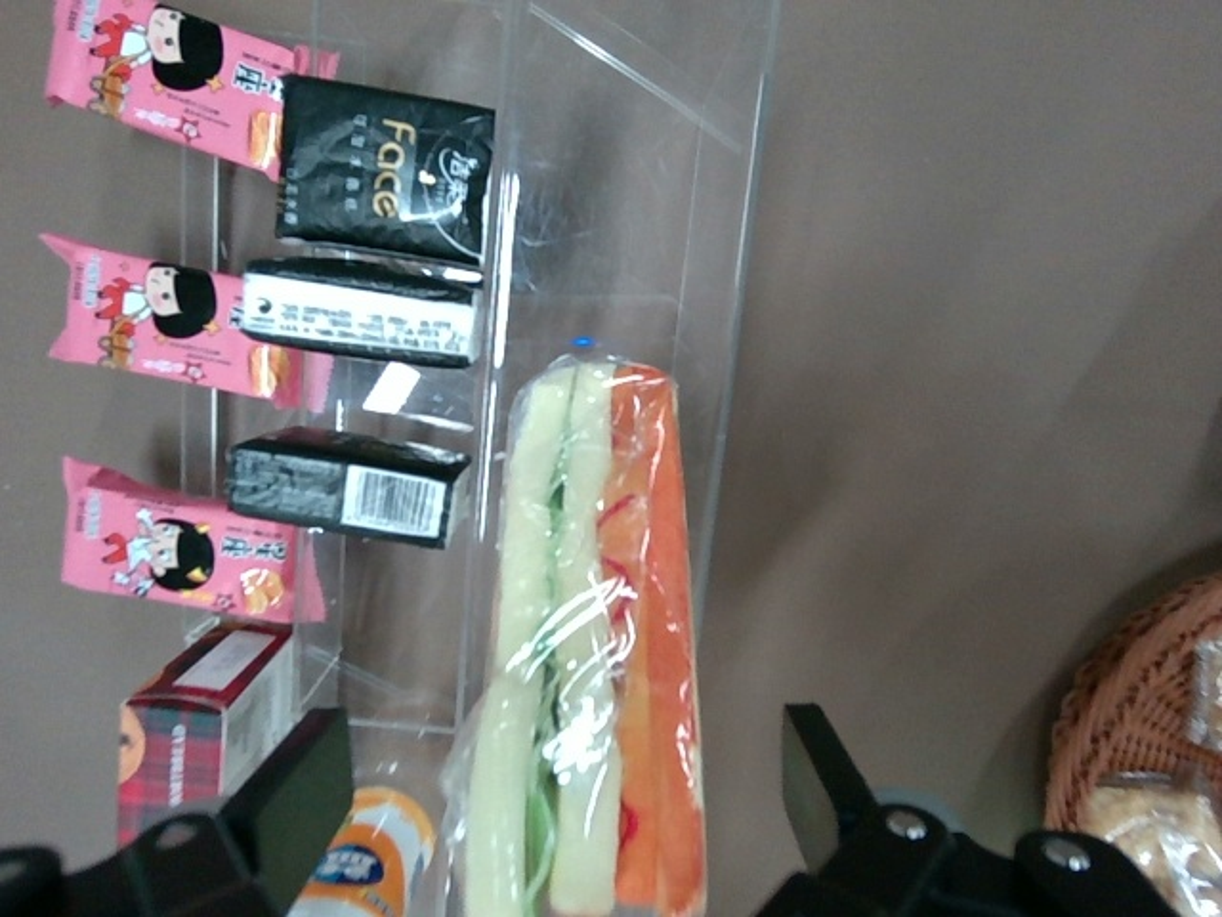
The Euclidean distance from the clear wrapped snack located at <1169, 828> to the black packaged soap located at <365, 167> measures 46.9 centimeters.
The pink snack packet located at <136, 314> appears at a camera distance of 30.2 centimeters.
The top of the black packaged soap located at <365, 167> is 12.2 centimeters above the table.
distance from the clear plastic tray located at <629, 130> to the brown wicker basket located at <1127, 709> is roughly 36.1 centimeters
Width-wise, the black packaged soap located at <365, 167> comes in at 6.8 centimeters.
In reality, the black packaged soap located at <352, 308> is 3.1 centimeters wide.
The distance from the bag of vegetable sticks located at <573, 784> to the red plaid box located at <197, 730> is 21.4 centimeters.
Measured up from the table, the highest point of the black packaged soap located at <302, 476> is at 14.4 centimeters.
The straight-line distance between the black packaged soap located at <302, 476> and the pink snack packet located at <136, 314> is 13.5 centimeters.
